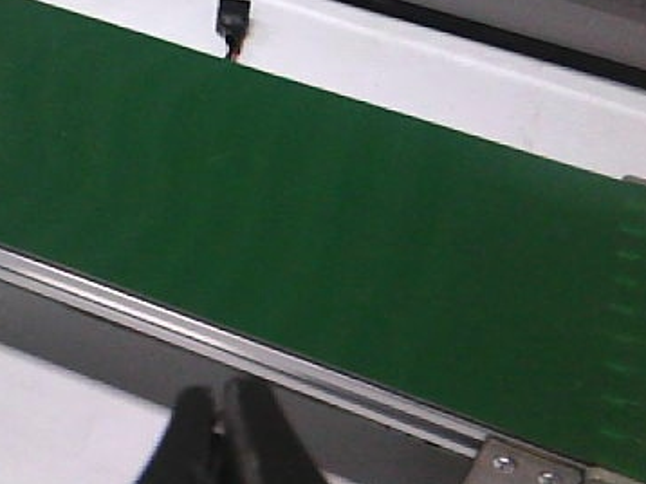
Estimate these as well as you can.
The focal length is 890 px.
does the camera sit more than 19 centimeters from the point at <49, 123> Yes.
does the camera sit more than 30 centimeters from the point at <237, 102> Yes.
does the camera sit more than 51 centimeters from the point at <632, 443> No.
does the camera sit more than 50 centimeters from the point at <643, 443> No.
